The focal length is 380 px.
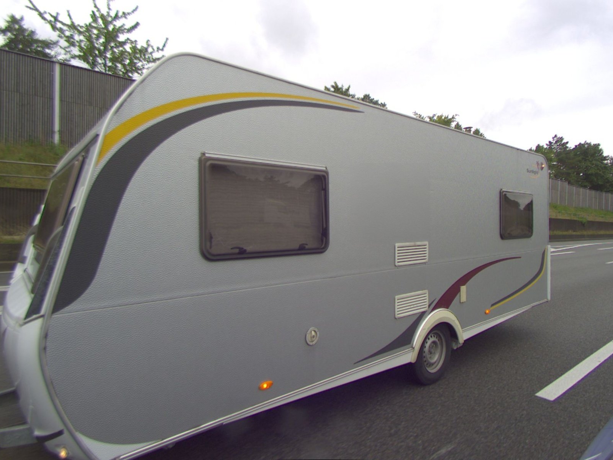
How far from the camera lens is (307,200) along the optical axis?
2.57 m

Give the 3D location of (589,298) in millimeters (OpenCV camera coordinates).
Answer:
(6040, 1409, 7896)

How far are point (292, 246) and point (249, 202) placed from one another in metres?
0.41

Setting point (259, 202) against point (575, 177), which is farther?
point (575, 177)

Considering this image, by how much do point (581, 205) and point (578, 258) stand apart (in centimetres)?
5963

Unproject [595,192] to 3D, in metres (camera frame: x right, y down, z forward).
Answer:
(58.84, -7.33, 75.20)

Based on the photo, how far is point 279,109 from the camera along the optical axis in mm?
2391

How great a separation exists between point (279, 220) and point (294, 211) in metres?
0.12

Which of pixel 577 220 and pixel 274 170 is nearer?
pixel 274 170

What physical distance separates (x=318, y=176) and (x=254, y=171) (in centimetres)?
54

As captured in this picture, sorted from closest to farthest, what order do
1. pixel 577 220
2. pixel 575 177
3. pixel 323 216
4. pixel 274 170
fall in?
pixel 274 170 → pixel 323 216 → pixel 577 220 → pixel 575 177

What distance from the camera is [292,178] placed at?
2.51m

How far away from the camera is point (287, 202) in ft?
8.20

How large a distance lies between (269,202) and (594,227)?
71.3m

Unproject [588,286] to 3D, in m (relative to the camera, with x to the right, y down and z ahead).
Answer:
(7.32, 1.41, 9.61)

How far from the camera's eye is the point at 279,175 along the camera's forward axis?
8.05 ft

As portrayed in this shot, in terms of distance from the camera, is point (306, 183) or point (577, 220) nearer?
point (306, 183)

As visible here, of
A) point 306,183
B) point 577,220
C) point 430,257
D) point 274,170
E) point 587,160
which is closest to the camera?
point 274,170

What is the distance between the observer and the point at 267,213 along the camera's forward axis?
2.37 m

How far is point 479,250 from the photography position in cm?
404

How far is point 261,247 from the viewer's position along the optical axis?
2.36 meters

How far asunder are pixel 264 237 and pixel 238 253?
0.72 feet

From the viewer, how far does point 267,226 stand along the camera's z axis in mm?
2405
